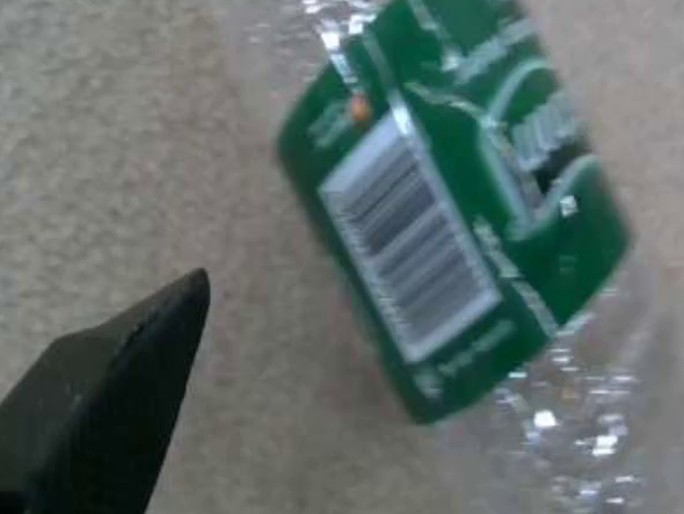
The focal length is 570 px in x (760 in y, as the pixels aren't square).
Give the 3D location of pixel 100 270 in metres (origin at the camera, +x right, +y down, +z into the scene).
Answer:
(-0.058, 0.003, 0.145)

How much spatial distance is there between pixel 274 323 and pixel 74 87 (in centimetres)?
6.5

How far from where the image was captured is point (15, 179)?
14.4cm

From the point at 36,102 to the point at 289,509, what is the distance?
98 millimetres

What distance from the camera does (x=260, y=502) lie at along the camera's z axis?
14.7 cm

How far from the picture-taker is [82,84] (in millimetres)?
149

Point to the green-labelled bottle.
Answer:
[455, 179]

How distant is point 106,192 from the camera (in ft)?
0.48

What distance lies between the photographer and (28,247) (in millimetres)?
144

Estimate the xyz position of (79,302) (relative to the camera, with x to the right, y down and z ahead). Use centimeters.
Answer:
(-6.3, 0.8, 14.4)

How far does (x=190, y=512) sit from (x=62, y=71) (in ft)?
0.29

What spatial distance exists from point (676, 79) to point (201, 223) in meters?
0.15

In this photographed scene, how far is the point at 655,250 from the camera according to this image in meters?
0.17

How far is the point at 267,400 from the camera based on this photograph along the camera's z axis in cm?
14.9

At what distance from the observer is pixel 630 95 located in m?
0.17
